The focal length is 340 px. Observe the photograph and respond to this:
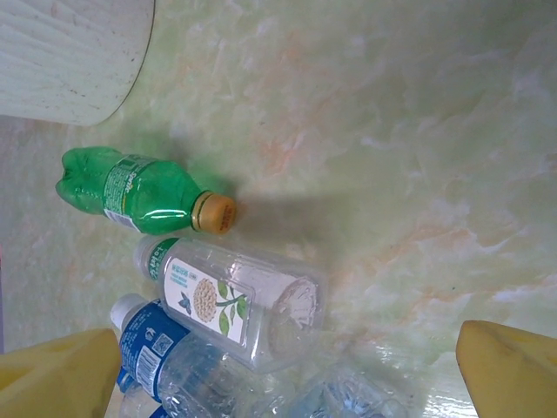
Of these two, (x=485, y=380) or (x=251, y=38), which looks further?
(x=251, y=38)

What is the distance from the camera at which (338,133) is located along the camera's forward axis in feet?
0.71

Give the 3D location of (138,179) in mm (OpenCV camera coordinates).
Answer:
(-105, -22, 250)

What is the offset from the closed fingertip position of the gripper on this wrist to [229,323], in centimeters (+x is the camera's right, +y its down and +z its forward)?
(-2.9, 2.4, 8.7)

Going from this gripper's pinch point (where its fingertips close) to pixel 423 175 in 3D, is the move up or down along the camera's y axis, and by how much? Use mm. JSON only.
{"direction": "up", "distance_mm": 55}

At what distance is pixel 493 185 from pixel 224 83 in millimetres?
206

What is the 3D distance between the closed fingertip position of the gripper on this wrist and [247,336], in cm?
8.6

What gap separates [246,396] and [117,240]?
214 millimetres

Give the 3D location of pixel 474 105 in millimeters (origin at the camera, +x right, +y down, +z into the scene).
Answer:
(100, -53, 173)

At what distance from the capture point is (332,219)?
0.22 meters

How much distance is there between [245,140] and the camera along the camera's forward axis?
0.26 meters

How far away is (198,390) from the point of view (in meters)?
0.23

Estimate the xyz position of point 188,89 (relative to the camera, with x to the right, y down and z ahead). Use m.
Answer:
(-0.082, -0.106, 0.298)

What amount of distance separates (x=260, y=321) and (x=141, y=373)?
0.11 meters

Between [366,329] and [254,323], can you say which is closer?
[254,323]

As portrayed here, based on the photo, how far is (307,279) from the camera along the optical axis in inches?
7.71

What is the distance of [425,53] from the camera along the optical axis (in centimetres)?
18.7

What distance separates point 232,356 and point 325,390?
0.225 ft

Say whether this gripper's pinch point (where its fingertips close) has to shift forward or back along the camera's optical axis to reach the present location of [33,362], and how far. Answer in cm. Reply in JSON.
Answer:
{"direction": "back", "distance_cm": 2.1}

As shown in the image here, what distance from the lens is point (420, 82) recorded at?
188mm

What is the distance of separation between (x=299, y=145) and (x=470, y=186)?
10.8cm

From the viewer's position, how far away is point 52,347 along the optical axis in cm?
8.0

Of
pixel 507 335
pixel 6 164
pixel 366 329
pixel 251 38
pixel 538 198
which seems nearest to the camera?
pixel 507 335

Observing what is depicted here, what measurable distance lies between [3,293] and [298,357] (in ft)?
1.92

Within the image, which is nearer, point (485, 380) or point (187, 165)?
point (485, 380)

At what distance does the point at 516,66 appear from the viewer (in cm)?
16.3

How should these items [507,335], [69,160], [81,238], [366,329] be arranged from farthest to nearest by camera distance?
1. [81,238]
2. [69,160]
3. [366,329]
4. [507,335]
